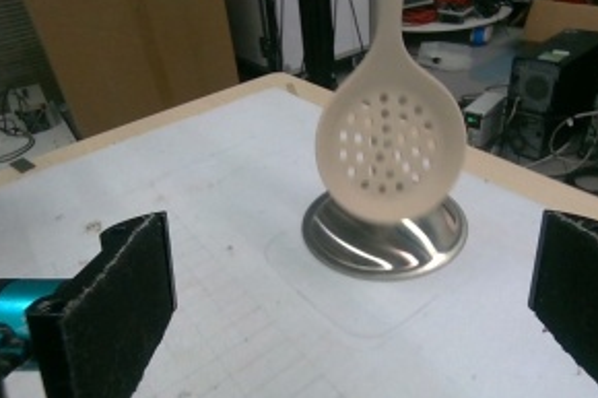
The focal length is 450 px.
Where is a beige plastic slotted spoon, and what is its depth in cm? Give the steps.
Position in the image: (386, 221)
Opposite edges: (318, 124), (462, 124)
Apparent size = 462 − 318 = 144 px
Real size ≈ 10.9 cm
Distance from the camera = focal length × real size / apparent size = 450 × 10.9 / 144 = 34.1 cm
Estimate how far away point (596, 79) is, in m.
1.606
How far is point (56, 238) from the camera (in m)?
0.445
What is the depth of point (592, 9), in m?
2.082
